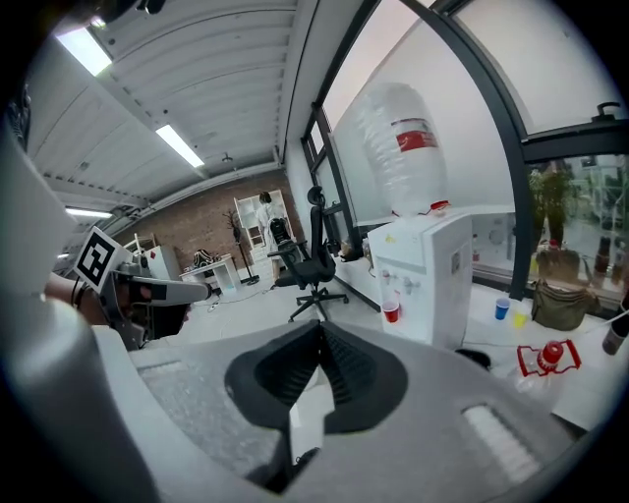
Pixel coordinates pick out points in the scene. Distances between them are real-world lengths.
Pixel (x=383, y=145) and pixel (x=235, y=160): distance?
Answer:
The distance is about 363 centimetres.
Taking 600 centimetres as the threshold, is pixel (x=298, y=213) beyond it from the camera? Answer yes or no.
Answer:
no
From where this photo was taken, how far away is pixel (x=383, y=145)?
Answer:
40 centimetres.
how far behind pixel (x=351, y=207), depth-wise, is pixel (x=235, y=160)?
Answer:
My estimate is 100 centimetres.
is pixel (x=440, y=261) closer than 76 centimetres to the camera
Answer yes or no.
Answer:
yes
